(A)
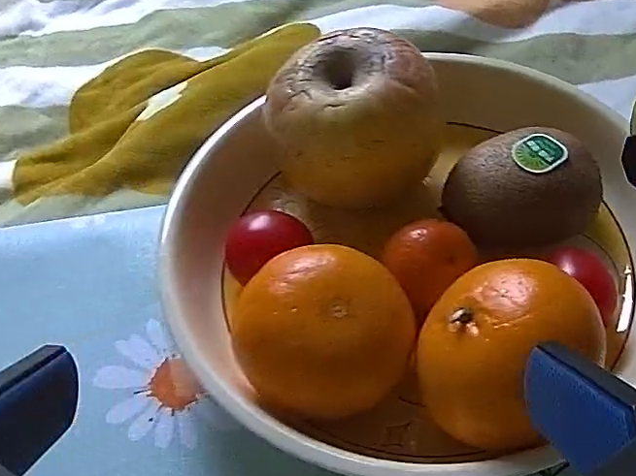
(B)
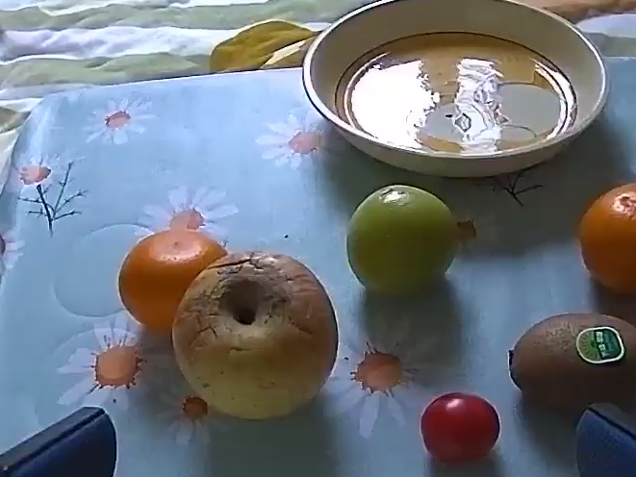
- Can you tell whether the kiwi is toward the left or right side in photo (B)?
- Right.
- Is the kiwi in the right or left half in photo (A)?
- Right.
